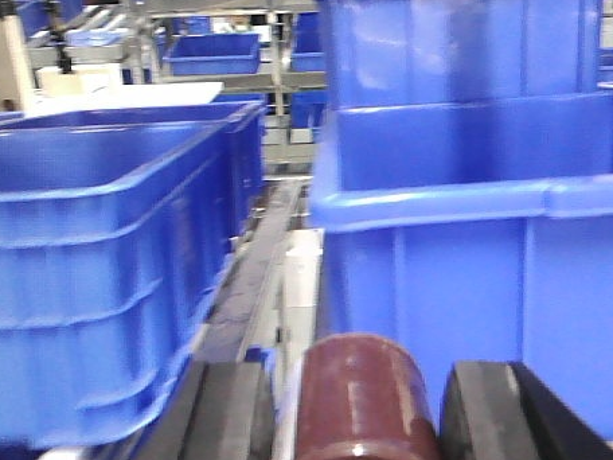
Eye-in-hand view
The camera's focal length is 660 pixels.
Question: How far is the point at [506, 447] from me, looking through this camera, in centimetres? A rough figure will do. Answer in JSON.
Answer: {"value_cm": 9}

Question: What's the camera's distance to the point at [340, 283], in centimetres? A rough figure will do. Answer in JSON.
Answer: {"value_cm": 36}

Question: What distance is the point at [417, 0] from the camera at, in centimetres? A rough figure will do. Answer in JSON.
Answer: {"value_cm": 74}

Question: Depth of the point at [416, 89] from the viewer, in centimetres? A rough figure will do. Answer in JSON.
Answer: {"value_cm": 76}

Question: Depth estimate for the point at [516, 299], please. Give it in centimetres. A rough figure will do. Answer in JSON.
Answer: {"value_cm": 35}

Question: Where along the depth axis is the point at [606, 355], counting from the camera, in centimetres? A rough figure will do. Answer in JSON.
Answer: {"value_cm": 36}

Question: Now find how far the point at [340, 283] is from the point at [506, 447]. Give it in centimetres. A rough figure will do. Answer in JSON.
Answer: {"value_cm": 27}

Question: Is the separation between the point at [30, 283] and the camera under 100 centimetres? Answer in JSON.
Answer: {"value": true}

